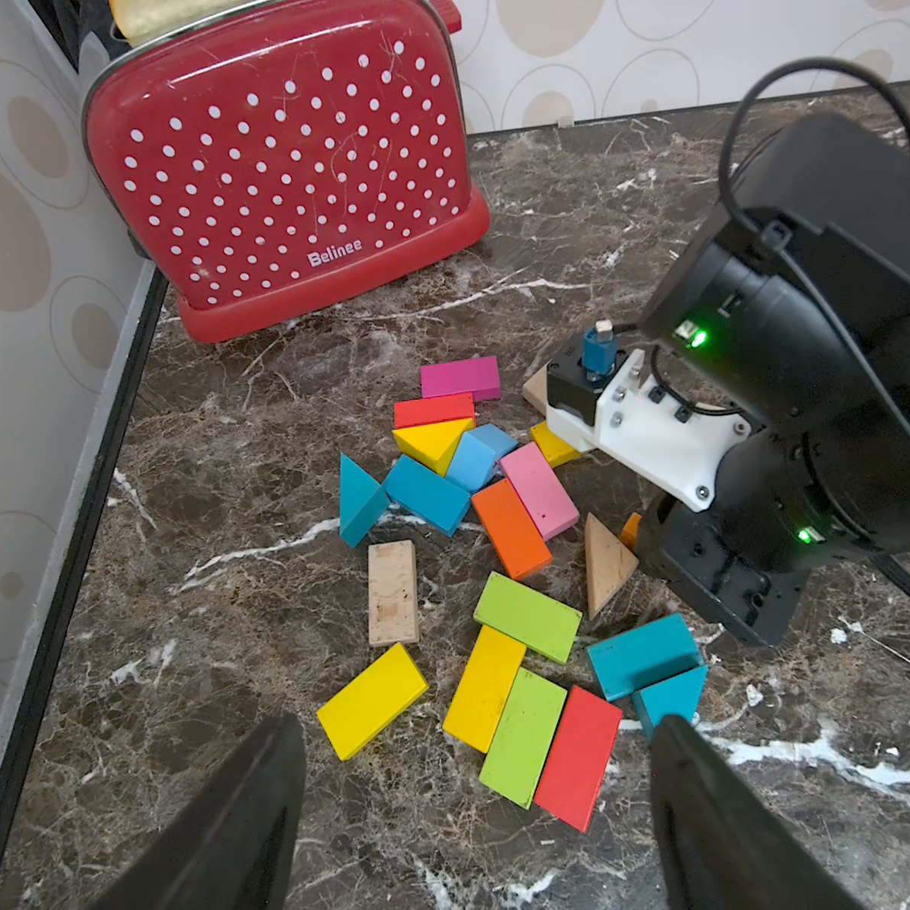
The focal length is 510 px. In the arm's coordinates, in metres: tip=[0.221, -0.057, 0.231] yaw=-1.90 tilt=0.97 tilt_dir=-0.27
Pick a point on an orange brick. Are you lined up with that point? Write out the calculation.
Orange brick: at (513, 535)
Spot straight below the gripper: (502, 746)
Offset right in the image ~ 0.012 m
Offset up in the image ~ 0.114 m
Image right, in the arm's axes = (cos(yaw), sin(yaw)) = (cos(-1.90), sin(-1.90)) = (-0.323, -0.946)
Image up, in the arm's axes = (-sin(yaw), cos(yaw)) = (0.946, -0.323)
Move = offset right * image right + offset up * image up = 0.012 * (-0.323, -0.946) + 0.114 * (0.946, -0.323) = (0.104, -0.048) m
Goal = tip + move = (0.221, -0.057) + (0.104, -0.048) = (0.325, -0.105) m
Length of the move = sqrt(0.104**2 + (-0.048)**2) = 0.115 m
Lined up (within 0.02 m)? 0.115 >= 0.02, so no
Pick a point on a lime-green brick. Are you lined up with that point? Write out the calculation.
Lime-green brick: at (513, 763)
Spot straight below the gripper: (502, 746)
Offset right in the image ~ 0.007 m
Offset up in the image ~ -0.007 m
Image right, in the arm's axes = (cos(yaw), sin(yaw)) = (cos(-1.90), sin(-1.90)) = (-0.323, -0.946)
Image up, in the arm's axes = (-sin(yaw), cos(yaw)) = (0.946, -0.323)
Move = offset right * image right + offset up * image up = 0.007 * (-0.323, -0.946) + (-0.007) * (0.946, -0.323) = (-0.009, -0.004) m
Goal = tip + move = (0.221, -0.057) + (-0.009, -0.004) = (0.212, -0.061) m
Length of the move = sqrt((-0.009)**2 + (-0.004)**2) = 0.010 m
Lined up (within 0.02 m)? 0.010 < 0.02, so yes
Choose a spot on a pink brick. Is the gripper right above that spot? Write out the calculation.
Pink brick: at (544, 497)
Spot straight below the gripper: (502, 746)
Offset right in the image ~ 0.034 m
Offset up in the image ~ 0.138 m
Image right, in the arm's axes = (cos(yaw), sin(yaw)) = (cos(-1.90), sin(-1.90)) = (-0.323, -0.946)
Image up, in the arm's axes = (-sin(yaw), cos(yaw)) = (0.946, -0.323)
Move = offset right * image right + offset up * image up = 0.034 * (-0.323, -0.946) + 0.138 * (0.946, -0.323) = (0.120, -0.077) m
Goal = tip + move = (0.221, -0.057) + (0.120, -0.077) = (0.341, -0.134) m
Length of the move = sqrt(0.120**2 + (-0.077)**2) = 0.143 m
Lined up (within 0.02 m)? 0.143 >= 0.02, so no
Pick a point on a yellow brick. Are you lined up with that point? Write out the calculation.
Yellow brick: at (387, 687)
Spot straight below the gripper: (502, 746)
Offset right in the image ~ -0.066 m
Offset up in the image ~ 0.029 m
Image right, in the arm's axes = (cos(yaw), sin(yaw)) = (cos(-1.90), sin(-1.90)) = (-0.323, -0.946)
Image up, in the arm's axes = (-sin(yaw), cos(yaw)) = (0.946, -0.323)
Move = offset right * image right + offset up * image up = -0.066 * (-0.323, -0.946) + 0.029 * (0.946, -0.323) = (0.049, 0.053) m
Goal = tip + move = (0.221, -0.057) + (0.049, 0.053) = (0.270, -0.004) m
Length of the move = sqrt(0.049**2 + 0.053**2) = 0.072 m
Lined up (within 0.02 m)? 0.072 >= 0.02, so no
